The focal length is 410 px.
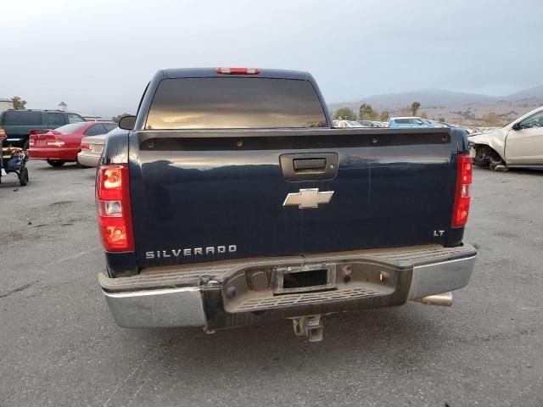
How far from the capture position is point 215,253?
2357 millimetres

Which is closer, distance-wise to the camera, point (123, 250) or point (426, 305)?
point (123, 250)

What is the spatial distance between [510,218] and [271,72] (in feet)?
16.2

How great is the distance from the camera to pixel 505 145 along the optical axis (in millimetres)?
11531

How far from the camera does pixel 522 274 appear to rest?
4.29 meters

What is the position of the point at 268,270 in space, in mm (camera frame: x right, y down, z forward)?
(-17, 389, 2389)

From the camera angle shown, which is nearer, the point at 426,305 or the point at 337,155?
the point at 337,155

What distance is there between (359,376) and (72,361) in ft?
6.32

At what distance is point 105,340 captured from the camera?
10.1 ft

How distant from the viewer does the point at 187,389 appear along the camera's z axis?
97.7 inches

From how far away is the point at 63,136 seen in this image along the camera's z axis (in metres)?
13.4

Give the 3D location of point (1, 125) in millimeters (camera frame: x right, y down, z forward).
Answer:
(-10971, -3152, 16594)

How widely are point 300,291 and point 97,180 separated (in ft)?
4.34

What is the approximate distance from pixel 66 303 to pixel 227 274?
2251 mm

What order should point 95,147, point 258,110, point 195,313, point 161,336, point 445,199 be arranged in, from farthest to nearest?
point 95,147, point 258,110, point 161,336, point 445,199, point 195,313

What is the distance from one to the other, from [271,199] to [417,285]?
3.41 ft

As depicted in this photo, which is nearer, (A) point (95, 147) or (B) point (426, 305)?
(B) point (426, 305)

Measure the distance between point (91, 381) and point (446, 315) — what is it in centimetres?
272

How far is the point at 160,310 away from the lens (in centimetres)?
221

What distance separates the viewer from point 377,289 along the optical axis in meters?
2.48

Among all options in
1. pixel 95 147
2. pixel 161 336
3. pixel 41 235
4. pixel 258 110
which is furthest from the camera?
pixel 95 147

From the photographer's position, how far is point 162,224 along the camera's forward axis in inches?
88.2

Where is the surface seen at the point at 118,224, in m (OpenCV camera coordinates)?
(-0.83, 0.11, 2.21)
